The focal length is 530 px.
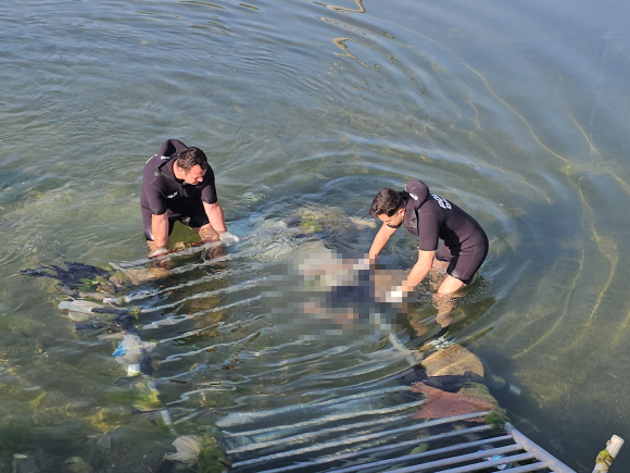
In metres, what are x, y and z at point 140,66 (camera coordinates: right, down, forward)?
(-3.80, -3.69, 11.69)

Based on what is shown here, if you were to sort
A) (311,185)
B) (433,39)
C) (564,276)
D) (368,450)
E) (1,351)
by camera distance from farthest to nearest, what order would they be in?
(433,39), (311,185), (564,276), (1,351), (368,450)

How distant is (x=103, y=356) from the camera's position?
17.7ft

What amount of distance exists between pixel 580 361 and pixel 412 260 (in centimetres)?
237

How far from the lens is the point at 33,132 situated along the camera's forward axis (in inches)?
372

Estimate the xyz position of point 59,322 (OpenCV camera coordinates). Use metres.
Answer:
(-2.76, 0.93, 5.81)

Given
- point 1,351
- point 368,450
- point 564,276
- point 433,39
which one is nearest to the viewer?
point 368,450

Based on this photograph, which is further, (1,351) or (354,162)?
(354,162)

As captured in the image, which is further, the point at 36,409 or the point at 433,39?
the point at 433,39

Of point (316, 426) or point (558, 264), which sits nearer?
point (316, 426)

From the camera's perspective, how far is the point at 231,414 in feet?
15.9

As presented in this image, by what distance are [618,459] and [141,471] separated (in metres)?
4.10

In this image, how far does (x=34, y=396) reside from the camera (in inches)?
192

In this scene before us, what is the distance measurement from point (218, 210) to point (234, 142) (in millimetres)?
2974

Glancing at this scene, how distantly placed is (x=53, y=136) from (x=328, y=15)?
8083mm

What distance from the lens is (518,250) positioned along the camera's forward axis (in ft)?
24.4

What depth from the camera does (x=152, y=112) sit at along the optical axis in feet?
33.6

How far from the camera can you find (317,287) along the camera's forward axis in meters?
5.71

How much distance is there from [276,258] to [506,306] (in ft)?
9.78

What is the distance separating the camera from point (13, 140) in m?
9.18

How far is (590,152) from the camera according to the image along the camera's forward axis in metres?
9.11

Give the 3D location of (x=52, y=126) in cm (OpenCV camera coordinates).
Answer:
(-470, -197, 964)

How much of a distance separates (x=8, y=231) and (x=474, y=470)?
6.44 metres
